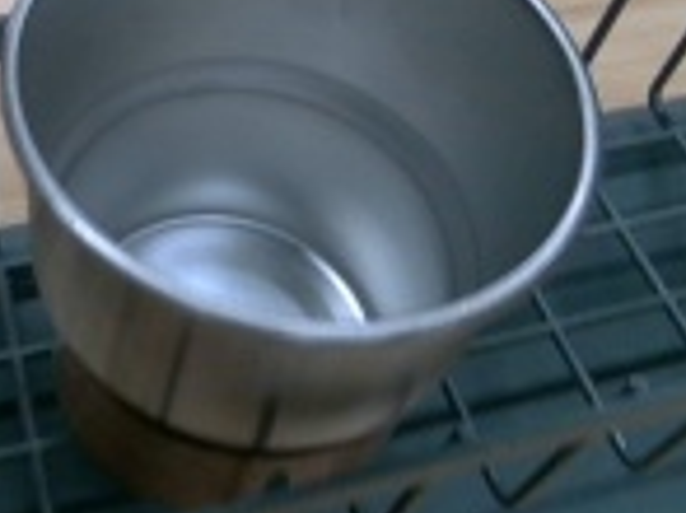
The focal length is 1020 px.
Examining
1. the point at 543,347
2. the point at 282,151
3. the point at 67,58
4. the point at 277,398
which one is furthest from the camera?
the point at 543,347

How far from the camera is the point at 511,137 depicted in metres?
0.164

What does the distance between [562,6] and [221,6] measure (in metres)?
0.202

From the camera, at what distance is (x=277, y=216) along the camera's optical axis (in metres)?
0.202

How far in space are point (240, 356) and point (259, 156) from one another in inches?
3.12

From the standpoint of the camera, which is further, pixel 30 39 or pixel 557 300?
pixel 557 300

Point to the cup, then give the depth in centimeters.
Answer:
[301, 160], 19.5 centimeters

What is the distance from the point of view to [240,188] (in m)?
0.200

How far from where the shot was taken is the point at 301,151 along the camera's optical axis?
7.61 inches

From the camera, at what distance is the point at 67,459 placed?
20.3 cm

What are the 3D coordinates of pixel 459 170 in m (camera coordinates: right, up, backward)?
(0.019, 0.015, -0.177)

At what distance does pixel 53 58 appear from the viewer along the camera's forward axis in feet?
0.482

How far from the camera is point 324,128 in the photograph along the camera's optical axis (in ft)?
0.621

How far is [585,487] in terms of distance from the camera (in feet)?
0.789

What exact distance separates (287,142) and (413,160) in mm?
25

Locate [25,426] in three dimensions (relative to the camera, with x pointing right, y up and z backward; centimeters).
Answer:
(-6.4, -3.5, -20.2)

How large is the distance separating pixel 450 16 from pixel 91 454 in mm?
108

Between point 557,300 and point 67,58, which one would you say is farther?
point 557,300
